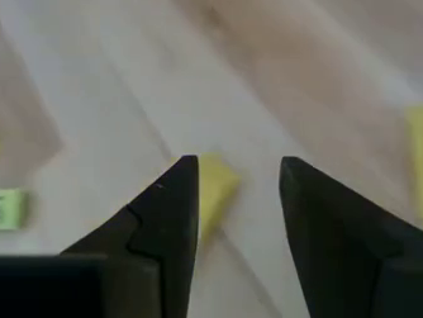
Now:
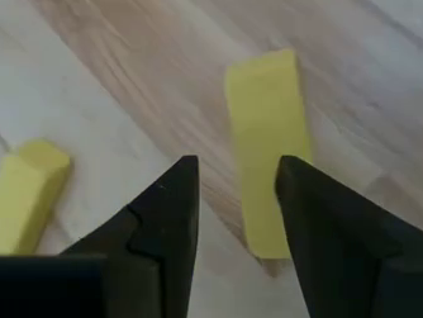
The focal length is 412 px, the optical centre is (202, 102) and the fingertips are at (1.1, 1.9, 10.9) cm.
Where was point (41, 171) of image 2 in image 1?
[215, 185]
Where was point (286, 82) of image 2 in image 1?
out of view
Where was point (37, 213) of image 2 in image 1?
[210, 223]
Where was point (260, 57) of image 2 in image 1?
out of view
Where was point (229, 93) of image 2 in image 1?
[413, 138]
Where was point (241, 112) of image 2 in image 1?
out of view
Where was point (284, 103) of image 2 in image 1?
out of view
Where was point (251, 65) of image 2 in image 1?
out of view
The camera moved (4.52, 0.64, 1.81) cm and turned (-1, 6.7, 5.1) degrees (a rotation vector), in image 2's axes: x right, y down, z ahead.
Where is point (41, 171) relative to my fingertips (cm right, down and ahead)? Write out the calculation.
In image 1: (215, 185)
Lens distortion: small
Without the rotation = (215, 185) rotated by (1, -6.7, -5.1) degrees = (174, 178)
Shift in x = 174 - 41 = 133 px
Pixels from centre = 174 - 202 = -28 px
Depth = (focal length × move right - pixels from centre × move ahead) / shift = (412 × 4.52 - (-28) × 1.81) / 133 = (1862.24 - (-50.68)) / 133 = 1912.92 / 133 = 14.4 cm
Right of the camera = (x - centre x) × depth / focal length = (41 - 202) × 14.4 / 412 = -5.6 cm
Down from the camera = (y - centre y) × depth / focal length = (171 - 102) × 14.4 / 412 = 2.4 cm
Offset = (right, down, depth) - fingertips = (-5.6, 2.4, 14.4) - (1.1, 1.9, 10.9) = (-6.7, 0.5, 3.5) cm
If I closed now, would that point be between the fingertips? no
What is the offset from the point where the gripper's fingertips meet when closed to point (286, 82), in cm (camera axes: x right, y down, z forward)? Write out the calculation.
In image 1: out of view, so can't triangulate
Depth by eye ≈ 11.6 cm
Right of the camera = (x - centre x) × depth / focal length = (286 - 202) × 11.6 / 412 = 2.4 cm
Down from the camera = (y - centre y) × depth / focal length = (82 - 102) × 11.6 / 412 = -0.6 cm
Offset = (right, down, depth) - fingertips = (2.4, -0.6, 11.6) - (1.1, 1.9, 10.9) = (1.3, -2.5, 0.7) cm
If I closed now, would that point be between the fingertips? no
